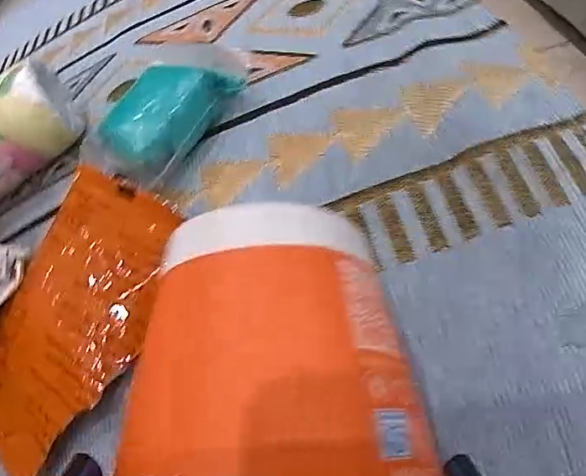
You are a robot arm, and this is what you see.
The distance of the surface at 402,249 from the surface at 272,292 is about 0.060m.
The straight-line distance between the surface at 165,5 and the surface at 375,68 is 0.163m.
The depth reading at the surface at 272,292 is 0.106m.
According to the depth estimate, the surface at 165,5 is 0.293m from the camera.
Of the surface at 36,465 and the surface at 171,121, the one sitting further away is the surface at 171,121.
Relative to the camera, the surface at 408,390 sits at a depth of 0.102m.
